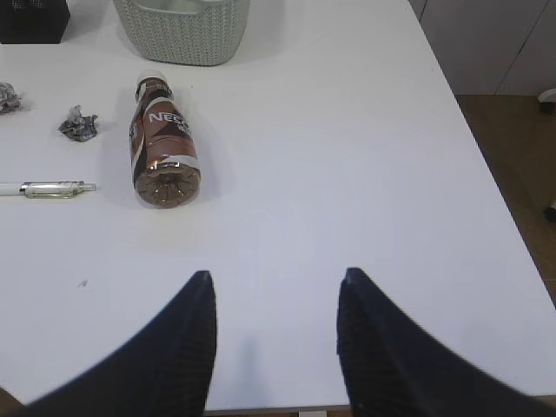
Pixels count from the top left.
Relative to the jaws, the side-to-side position of the basket at x=189, y=32 is 0.089 m to the left.
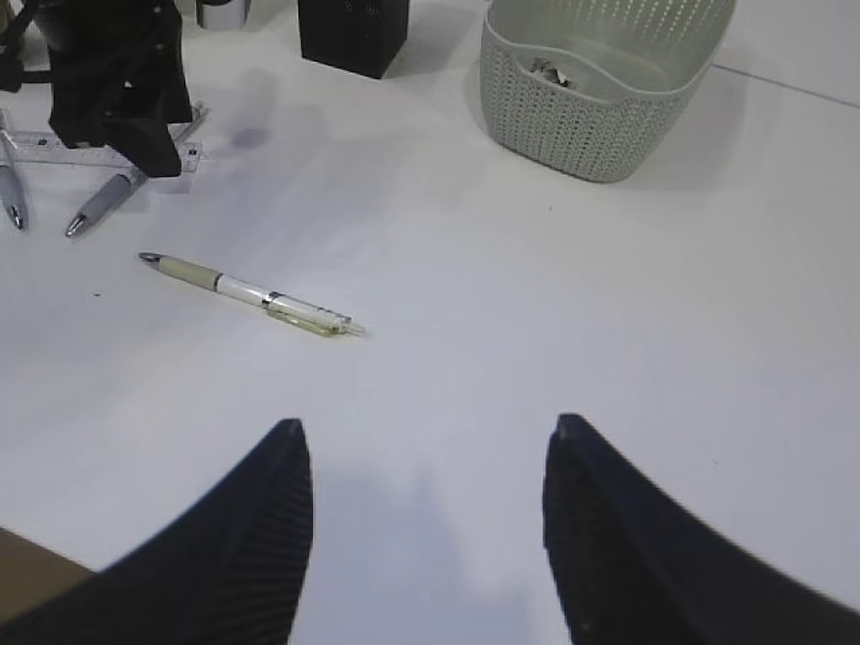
Relative to the jaws, the side-to-side position of the basket at x=589, y=79 is 0.115 m to the right.
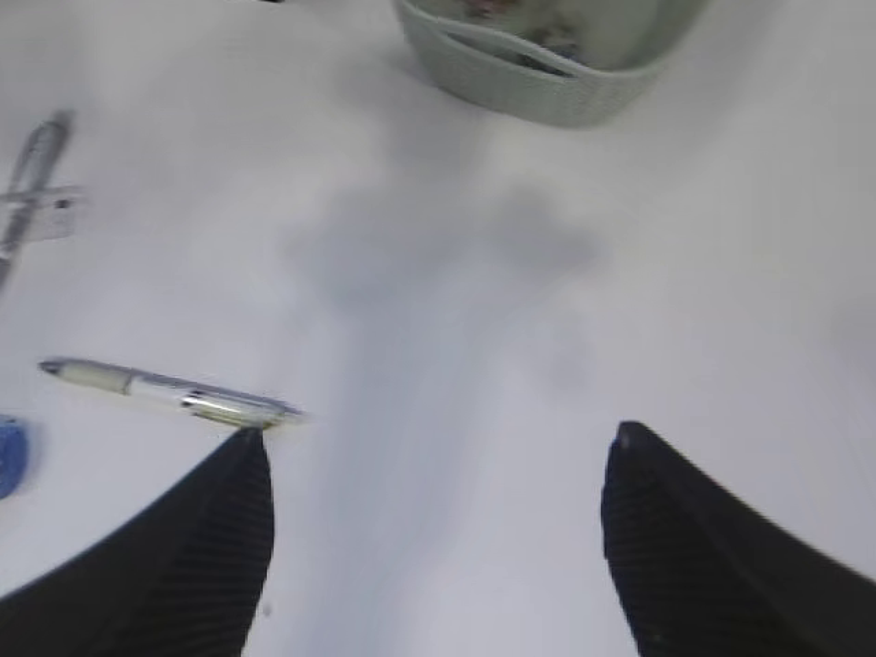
Relative to the jaws, the side-to-side position of the pale green woven basket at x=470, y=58 is 0.022 m to the right.
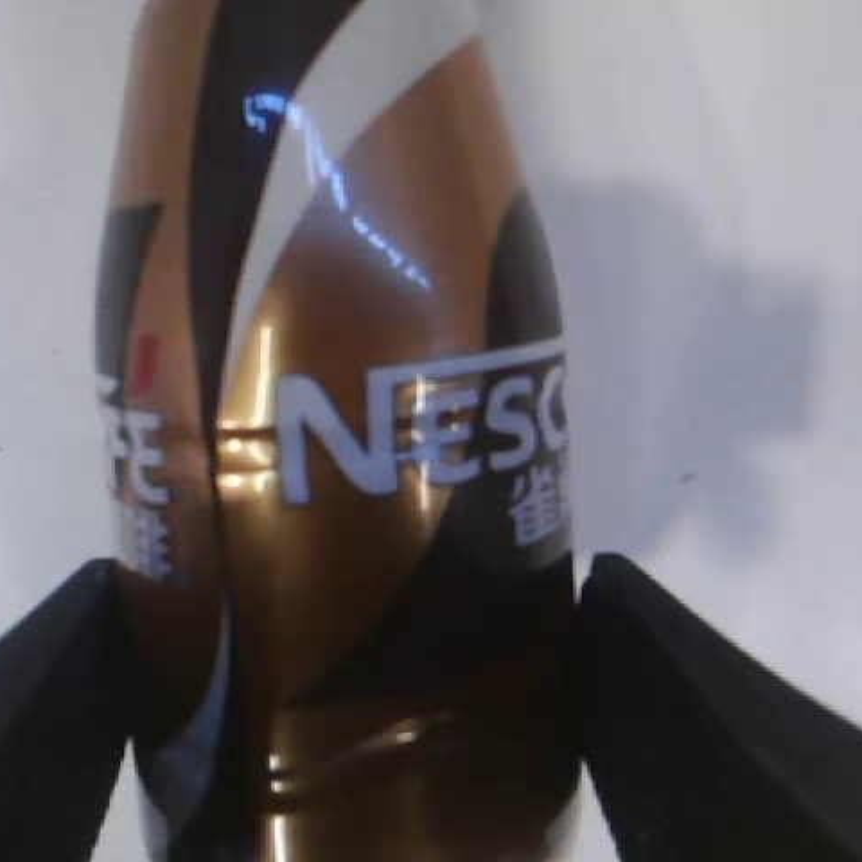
Relative to the jaws, the side-to-side position of the bottle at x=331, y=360 is 0.002 m to the left.
